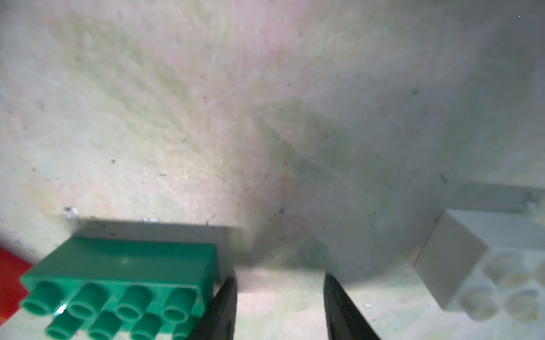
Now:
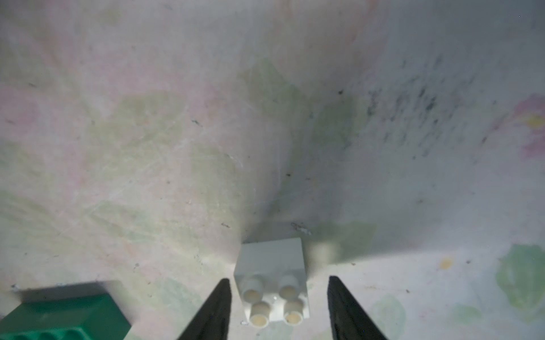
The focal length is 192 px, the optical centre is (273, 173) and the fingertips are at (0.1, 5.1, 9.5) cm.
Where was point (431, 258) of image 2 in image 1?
out of view
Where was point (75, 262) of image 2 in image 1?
[188, 190]
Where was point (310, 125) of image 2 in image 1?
out of view
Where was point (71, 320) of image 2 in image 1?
[179, 273]
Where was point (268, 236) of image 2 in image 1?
[484, 205]
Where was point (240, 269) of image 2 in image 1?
[484, 241]
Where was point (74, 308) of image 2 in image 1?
[172, 257]
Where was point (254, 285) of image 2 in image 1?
[517, 267]
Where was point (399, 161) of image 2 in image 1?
out of view
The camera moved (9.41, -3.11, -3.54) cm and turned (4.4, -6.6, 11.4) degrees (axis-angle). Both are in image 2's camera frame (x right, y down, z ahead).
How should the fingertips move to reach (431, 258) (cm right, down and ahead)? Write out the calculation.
Same point in image 1: out of view, so can't triangulate
Depth by eye ≈ 10.2 cm
Right of the camera ≈ 8.4 cm
Down from the camera ≈ 4.2 cm
From the fingertips = (right, down, depth) − fingertips = (8.4, 4.2, 10.2) − (0.1, 5.1, 9.5) = (8.3, -0.9, 0.7) cm
Between the fingers? no
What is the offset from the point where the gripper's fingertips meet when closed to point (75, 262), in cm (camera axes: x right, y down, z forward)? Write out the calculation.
Same point in image 1: (188, 190)
Lens distortion: small
Without the rotation = (188, 190) rotated by (-4.4, 6.6, -11.4) degrees = (218, 218)
Disparity in x = 218 − 75 = 143 px
Pixels from centre = 218 − 273 = -55 px
Depth = (focal length × move right − pixels from centre × move ahead) / disparity = (192 × 9.41 − (-55) × (-3.54)) / 143 = (1806.72 − 194.7) / 143 = 1612.02 / 143 = 11.3 cm
Right of the camera ≈ -11.8 cm
Down from the camera ≈ 4.9 cm
From the fingertips = (right, down, depth) − fingertips = (-11.8, 4.9, 11.3) − (0.1, 5.1, 9.5) = (-11.9, -0.2, 1.8) cm
Between the fingers? no
